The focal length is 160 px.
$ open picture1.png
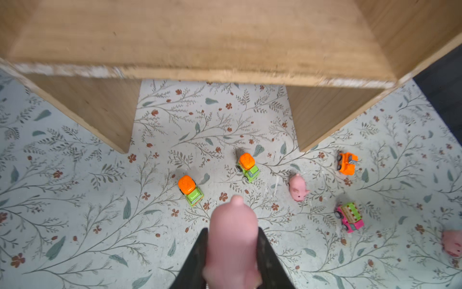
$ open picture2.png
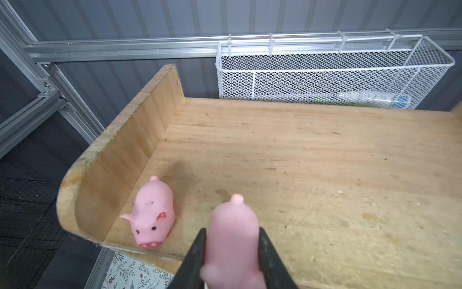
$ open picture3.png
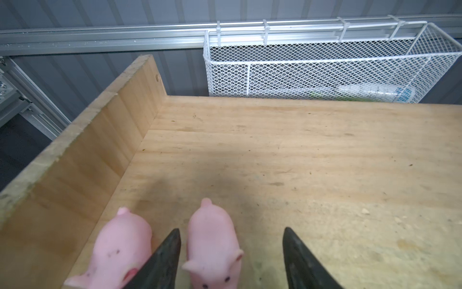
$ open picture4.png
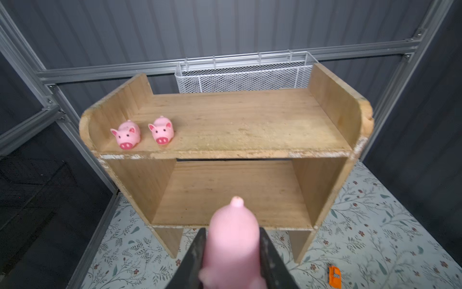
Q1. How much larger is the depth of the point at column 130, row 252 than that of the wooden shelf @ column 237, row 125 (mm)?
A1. I'd say 261 mm.

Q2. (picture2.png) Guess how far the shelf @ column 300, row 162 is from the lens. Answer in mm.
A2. It's 174 mm away.

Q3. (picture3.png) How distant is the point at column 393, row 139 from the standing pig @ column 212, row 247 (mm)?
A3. Best guess: 198 mm.

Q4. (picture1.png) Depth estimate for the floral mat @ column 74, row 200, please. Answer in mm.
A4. 289 mm from the camera.

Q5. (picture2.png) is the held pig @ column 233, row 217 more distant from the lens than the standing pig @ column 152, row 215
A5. no

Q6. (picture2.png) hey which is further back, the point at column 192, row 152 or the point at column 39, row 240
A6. The point at column 39, row 240 is deeper.

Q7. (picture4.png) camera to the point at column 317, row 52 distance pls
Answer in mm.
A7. It's roughly 510 mm from the lens.

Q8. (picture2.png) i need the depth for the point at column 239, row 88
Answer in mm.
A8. About 289 mm from the camera.

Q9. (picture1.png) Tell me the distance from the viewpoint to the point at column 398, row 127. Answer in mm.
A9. Maybe 434 mm.

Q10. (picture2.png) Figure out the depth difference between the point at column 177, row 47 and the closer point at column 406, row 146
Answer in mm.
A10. The point at column 177, row 47 is farther by 162 mm.

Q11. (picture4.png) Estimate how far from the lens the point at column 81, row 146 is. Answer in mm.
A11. 613 mm from the camera.

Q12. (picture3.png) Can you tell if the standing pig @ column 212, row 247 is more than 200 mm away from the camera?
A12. no

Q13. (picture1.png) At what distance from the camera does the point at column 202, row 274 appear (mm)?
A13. About 74 mm from the camera.

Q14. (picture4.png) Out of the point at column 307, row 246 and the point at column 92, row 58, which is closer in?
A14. The closer one is the point at column 307, row 246.

